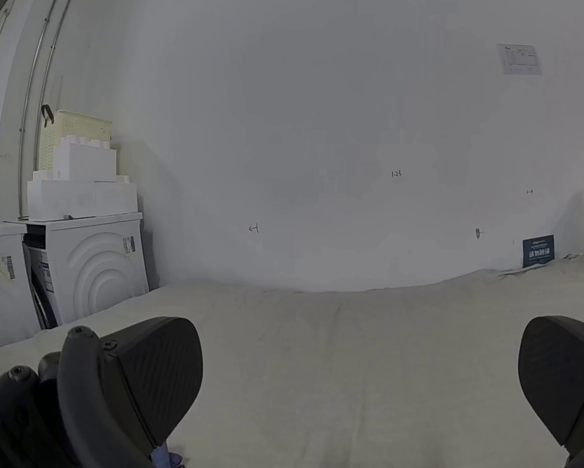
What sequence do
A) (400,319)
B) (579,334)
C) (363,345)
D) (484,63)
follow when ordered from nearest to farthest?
(579,334) < (363,345) < (400,319) < (484,63)

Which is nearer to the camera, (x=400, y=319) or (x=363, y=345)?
(x=363, y=345)

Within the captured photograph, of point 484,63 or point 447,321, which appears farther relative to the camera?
point 484,63

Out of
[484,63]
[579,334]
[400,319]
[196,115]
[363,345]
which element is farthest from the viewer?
[196,115]

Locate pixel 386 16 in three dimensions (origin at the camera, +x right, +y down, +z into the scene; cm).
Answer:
(38.7, -98.5, 99.1)

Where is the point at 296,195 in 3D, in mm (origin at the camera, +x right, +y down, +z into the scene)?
(18, -163, 1230)

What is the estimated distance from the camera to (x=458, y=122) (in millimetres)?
985

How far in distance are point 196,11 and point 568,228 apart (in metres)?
2.274

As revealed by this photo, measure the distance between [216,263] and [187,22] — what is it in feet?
4.357

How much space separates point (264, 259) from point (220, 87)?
84.4cm

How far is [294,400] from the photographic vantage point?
0.512 metres

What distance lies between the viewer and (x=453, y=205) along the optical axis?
3.431 feet

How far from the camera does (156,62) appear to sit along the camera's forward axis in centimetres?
137.4

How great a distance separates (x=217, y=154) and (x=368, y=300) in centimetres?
92.9

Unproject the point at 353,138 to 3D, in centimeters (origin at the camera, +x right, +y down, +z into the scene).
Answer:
(24.9, -39.6, 112.5)

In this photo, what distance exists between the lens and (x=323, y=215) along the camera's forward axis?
120.7cm

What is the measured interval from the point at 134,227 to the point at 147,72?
0.884 meters

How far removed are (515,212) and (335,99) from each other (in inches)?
37.18

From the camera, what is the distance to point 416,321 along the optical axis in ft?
2.470

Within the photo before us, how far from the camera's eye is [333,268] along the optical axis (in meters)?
1.224

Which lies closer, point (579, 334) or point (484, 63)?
point (579, 334)

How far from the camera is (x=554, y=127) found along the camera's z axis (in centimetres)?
84.0

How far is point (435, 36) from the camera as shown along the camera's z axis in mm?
941
